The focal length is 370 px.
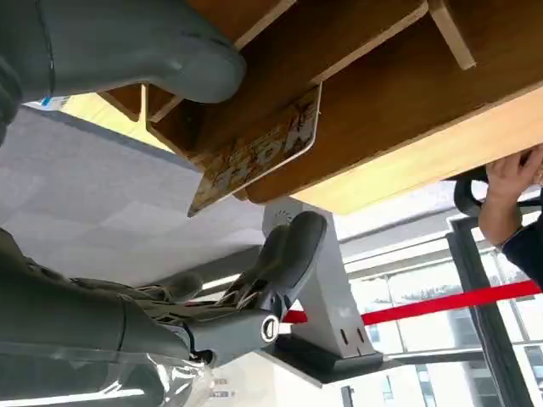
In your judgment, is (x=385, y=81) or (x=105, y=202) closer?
(x=385, y=81)

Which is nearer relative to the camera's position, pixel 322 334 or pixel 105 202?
pixel 322 334

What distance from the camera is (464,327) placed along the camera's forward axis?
122.83 inches

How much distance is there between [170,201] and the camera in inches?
88.88

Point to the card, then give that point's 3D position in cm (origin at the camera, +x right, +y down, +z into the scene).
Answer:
(259,151), at (-0.5, -1.8, 12.7)

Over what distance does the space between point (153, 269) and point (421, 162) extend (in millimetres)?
3318

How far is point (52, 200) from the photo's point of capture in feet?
6.597

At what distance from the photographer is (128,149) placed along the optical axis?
5.589ft

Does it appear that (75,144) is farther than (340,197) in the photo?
Yes

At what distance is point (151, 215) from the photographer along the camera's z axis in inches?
94.53

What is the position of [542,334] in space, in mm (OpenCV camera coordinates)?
(2097, 1022, 3019)

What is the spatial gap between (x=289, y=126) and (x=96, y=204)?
2.280m

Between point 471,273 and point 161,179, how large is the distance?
259.6 centimetres

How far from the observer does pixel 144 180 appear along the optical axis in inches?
77.71

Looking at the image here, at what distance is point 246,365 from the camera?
3217 millimetres

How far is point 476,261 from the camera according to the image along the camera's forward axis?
3.140 m

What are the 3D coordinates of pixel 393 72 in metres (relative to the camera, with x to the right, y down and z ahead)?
(0.045, -0.049, 0.143)

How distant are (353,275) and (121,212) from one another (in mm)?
2258
